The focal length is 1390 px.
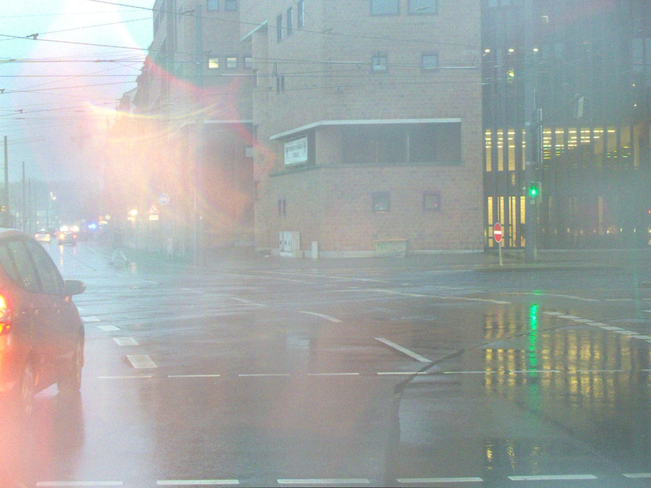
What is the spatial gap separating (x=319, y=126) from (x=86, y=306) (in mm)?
60008

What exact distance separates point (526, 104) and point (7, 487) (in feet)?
192

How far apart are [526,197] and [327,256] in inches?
390

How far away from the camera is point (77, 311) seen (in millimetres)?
9548

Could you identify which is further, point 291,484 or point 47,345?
point 47,345

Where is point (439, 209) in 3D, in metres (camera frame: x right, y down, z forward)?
(5.44, -1.64, 66.53)

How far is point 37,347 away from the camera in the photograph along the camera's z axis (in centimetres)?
952

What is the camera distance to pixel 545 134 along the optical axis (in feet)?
191

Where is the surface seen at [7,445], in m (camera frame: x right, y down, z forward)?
(-2.15, 1.36, 9.44)

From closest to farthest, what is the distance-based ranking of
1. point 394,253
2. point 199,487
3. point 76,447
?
point 199,487 < point 76,447 < point 394,253

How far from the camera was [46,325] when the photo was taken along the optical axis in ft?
31.2

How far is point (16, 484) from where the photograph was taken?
9.41 meters

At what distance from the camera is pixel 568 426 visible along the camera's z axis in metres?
10.6

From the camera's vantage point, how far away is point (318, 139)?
70.6 meters

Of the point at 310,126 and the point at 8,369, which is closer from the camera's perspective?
the point at 8,369

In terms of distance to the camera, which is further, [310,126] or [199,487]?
[310,126]

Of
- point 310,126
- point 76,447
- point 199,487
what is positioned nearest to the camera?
point 199,487

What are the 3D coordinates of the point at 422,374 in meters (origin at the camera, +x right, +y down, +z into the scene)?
(0.98, 1.32, 14.14)

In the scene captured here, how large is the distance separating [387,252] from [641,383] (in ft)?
84.4

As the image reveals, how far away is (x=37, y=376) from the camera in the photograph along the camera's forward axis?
31.5ft

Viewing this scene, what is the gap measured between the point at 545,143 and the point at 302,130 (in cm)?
1780

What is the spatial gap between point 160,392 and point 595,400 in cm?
3457

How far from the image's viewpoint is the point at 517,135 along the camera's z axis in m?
66.3
